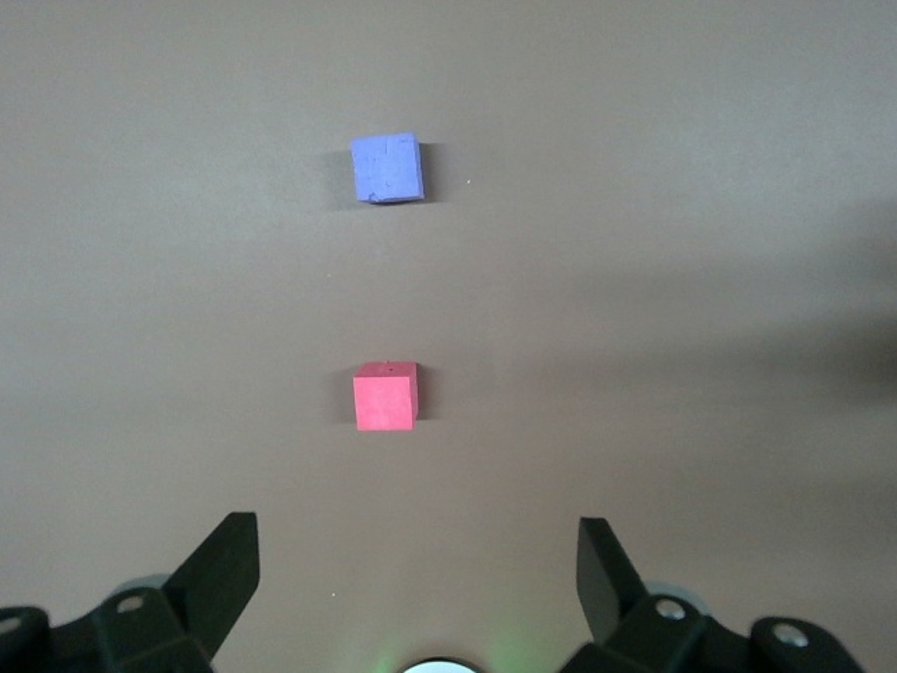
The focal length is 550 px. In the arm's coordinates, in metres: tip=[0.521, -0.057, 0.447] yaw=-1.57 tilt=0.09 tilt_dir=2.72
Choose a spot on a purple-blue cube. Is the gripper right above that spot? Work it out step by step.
Purple-blue cube: at (384, 160)
Going straight down, the gripper lands at: (458, 329)
Offset right in the image ≈ -0.065 m
Offset up in the image ≈ 0.175 m
Image right, in the arm's axes = (cos(yaw), sin(yaw)) = (cos(-1.57), sin(-1.57)) = (0.001, -1.000)
Image up, in the arm's axes = (-sin(yaw), cos(yaw)) = (1.000, 0.001)
Move = offset right × image right + offset up × image up = -0.065 × (0.001, -1.000) + 0.175 × (1.000, 0.001) = (0.175, 0.065) m
New position = tip + move = (0.521, -0.057) + (0.175, 0.065) = (0.696, 0.008) m
Distance to move = √(0.175² + 0.065²) = 0.187 m
Lined up (within 0.02 m)? 0.187 ≥ 0.02, so no
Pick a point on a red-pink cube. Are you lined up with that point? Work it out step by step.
Red-pink cube: at (384, 384)
Going straight down, the gripper lands at: (458, 329)
Offset right in the image ≈ -0.077 m
Offset up in the image ≈ -0.049 m
Image right, in the arm's axes = (cos(yaw), sin(yaw)) = (cos(-1.57), sin(-1.57)) = (0.001, -1.000)
Image up, in the arm's axes = (-sin(yaw), cos(yaw)) = (1.000, 0.001)
Move = offset right × image right + offset up × image up = -0.077 × (0.001, -1.000) + (-0.049) × (1.000, 0.001) = (-0.049, 0.077) m
New position = tip + move = (0.521, -0.057) + (-0.049, 0.077) = (0.472, 0.020) m
Distance to move = √((-0.049)² + 0.077²) = 0.091 m
Lined up (within 0.02 m)? 0.091 ≥ 0.02, so no
